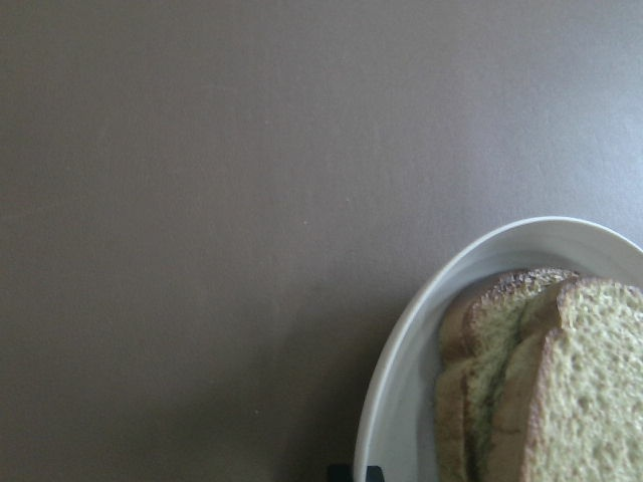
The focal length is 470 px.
Point (206,419) is how far from the camera, in inches? Roughly is fine. around 6 inches
So how far away from us is point (2,160) in this picture, in inches? Roughly is fine. around 6 inches
What distance is point (482,280) from the camera at, in inches? Roughly is fine. around 8 inches
